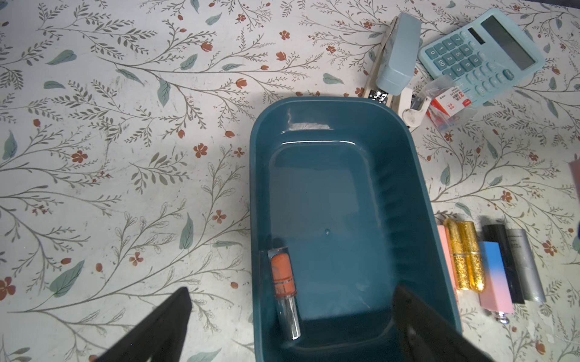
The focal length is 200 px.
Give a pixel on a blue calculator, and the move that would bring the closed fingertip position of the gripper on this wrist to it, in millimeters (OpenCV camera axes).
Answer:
(480, 53), offset (301, -239, 224)

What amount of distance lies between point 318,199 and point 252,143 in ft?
0.34

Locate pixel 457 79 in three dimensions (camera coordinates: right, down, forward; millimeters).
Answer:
(257, -146, 311)

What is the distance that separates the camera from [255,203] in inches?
6.66

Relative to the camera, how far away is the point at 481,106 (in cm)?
32.2

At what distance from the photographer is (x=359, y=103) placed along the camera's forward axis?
21.4cm

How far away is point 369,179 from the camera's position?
25.6cm

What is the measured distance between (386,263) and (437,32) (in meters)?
0.39

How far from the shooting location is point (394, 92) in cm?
25.0

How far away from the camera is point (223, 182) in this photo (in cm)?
23.7

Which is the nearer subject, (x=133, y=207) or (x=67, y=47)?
(x=133, y=207)

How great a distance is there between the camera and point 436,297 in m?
0.19

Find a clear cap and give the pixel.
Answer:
(283, 279)

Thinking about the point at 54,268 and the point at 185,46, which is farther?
the point at 185,46

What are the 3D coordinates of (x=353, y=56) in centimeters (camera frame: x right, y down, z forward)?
(9.9, -18.2, 31.7)

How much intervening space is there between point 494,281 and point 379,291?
13.3 centimetres

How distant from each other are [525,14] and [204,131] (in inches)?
25.58

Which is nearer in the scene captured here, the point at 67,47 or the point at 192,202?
the point at 192,202

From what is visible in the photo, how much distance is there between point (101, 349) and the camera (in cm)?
18.1
